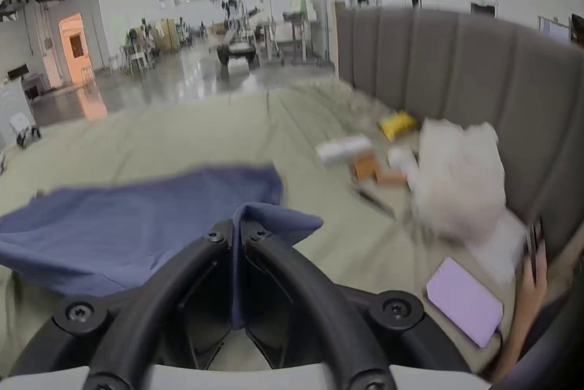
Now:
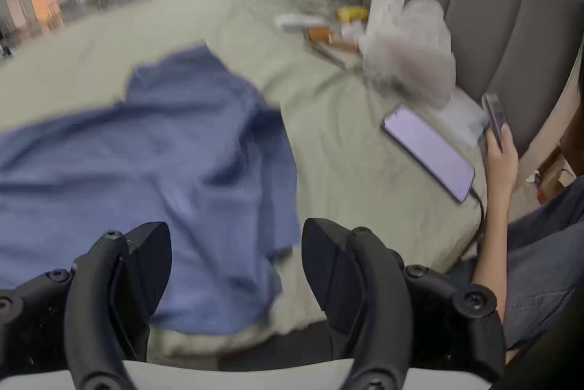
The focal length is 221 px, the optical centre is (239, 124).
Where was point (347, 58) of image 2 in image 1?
[396, 201]
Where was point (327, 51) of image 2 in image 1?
[376, 196]
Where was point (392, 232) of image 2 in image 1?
out of view
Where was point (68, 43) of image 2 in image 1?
[98, 147]
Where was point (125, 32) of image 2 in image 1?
[157, 149]
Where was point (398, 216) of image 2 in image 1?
out of view
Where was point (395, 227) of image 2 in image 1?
out of view
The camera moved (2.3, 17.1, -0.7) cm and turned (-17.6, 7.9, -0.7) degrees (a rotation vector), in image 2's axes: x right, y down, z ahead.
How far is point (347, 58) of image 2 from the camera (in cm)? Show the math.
In image 1: (396, 201)
Lens distortion: too large to triangulate
Depth: about 41.4 cm
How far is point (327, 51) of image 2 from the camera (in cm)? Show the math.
In image 1: (376, 196)
Lens distortion: too large to triangulate
Depth: about 43.0 cm
